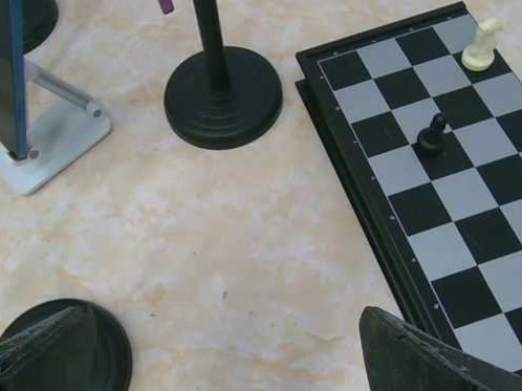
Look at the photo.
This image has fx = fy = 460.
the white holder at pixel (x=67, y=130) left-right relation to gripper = Left.
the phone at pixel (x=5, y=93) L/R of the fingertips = Left.
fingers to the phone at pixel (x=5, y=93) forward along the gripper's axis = 23.5 cm.
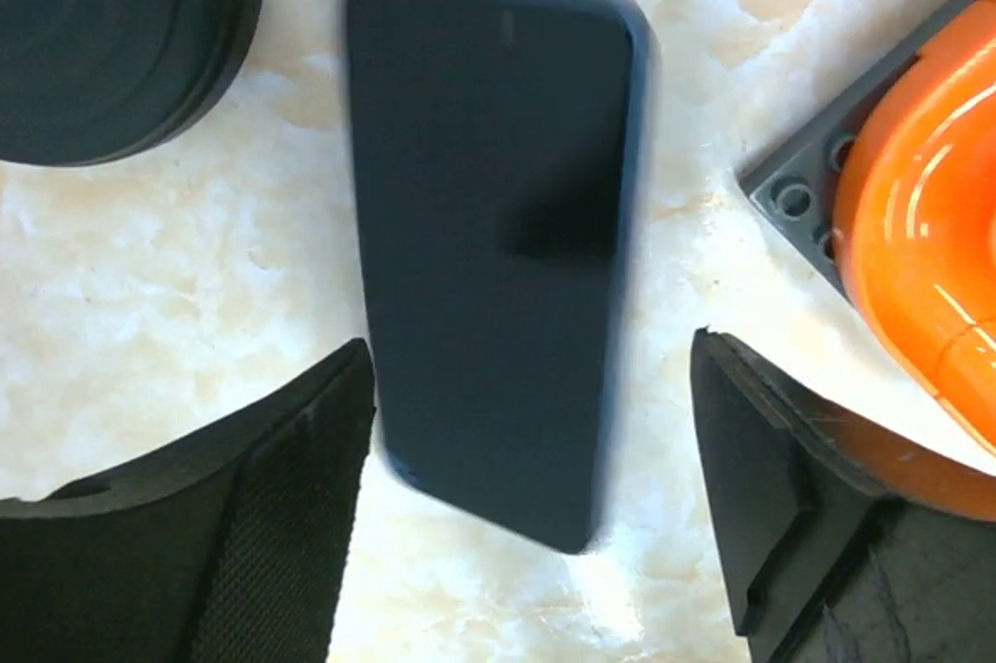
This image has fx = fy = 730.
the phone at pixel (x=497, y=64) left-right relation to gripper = Left.
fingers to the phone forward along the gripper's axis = 6.0 cm.
